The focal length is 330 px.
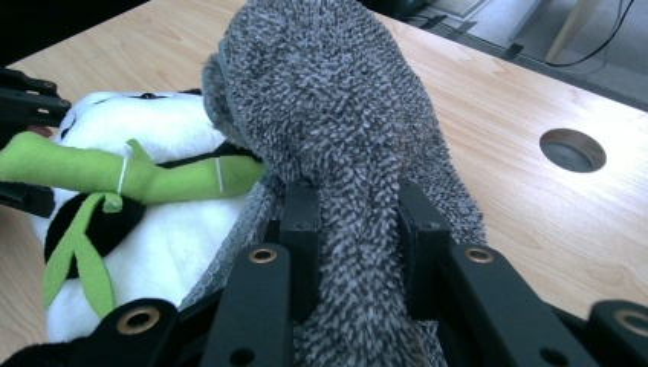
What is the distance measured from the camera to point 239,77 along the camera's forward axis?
0.325ft

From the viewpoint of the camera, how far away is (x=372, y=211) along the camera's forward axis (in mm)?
85

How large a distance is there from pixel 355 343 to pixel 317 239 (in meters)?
0.02

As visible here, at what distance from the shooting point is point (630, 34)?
138.9 cm

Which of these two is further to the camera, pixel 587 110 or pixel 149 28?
pixel 149 28

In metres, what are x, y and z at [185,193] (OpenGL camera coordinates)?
(-0.062, -0.005, -0.150)

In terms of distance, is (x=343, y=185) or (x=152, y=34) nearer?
(x=343, y=185)

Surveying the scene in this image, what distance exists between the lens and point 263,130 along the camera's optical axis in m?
0.10

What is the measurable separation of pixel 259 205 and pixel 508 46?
167.1cm

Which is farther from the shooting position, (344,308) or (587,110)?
(587,110)

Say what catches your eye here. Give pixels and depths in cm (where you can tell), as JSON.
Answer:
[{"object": "green bamboo stalk", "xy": [153, 178]}, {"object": "cloth", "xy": [344, 130], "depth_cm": 9.3}]

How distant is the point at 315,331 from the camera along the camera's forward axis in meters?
0.07

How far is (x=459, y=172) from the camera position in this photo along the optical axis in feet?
0.89

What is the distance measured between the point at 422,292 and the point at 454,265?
1.3 centimetres

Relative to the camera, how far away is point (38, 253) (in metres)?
0.25

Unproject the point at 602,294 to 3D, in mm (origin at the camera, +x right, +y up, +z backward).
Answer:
(178, -71, -210)

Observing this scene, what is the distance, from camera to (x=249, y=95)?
97mm

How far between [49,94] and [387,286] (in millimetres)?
282
